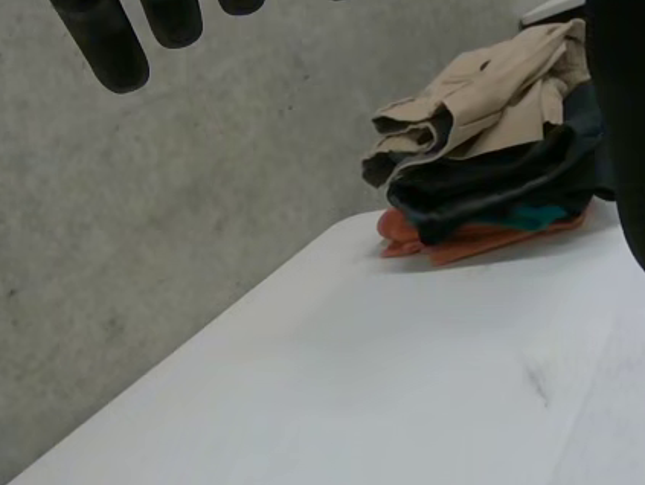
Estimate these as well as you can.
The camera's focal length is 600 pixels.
Please estimate how far the surface at (491,250) lies from the surface at (464,479).
32.1 cm.
depth check: the surface at (64,295) vs the surface at (517,267), which is farther
The surface at (64,295).
Is the surface at (557,470) farther from the camera than the surface at (205,136)? Return a boolean.
False
From where this photo was taken, how far away is the surface at (464,479)?
36.5 cm.
Depth reading at the surface at (360,371)?
53.1 cm.
